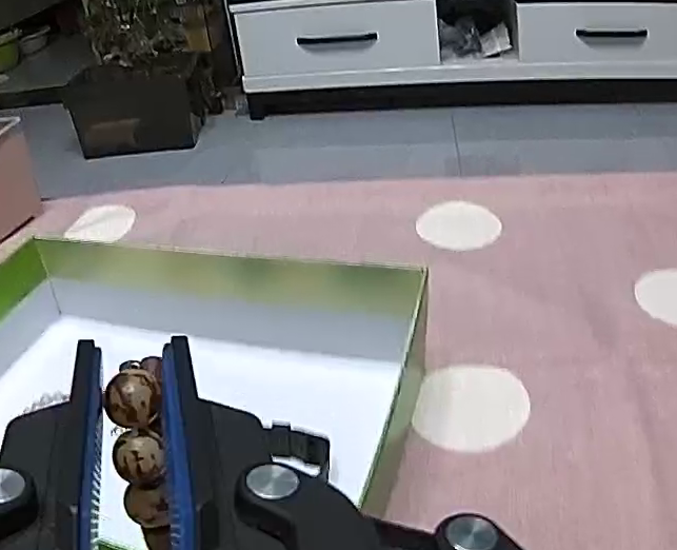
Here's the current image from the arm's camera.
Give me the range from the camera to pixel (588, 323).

421 mm

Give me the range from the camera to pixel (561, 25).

1706 mm

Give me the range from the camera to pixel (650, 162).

1564 mm

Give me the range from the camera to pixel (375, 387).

387 mm

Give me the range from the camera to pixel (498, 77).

1821 mm

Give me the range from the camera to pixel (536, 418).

359 mm

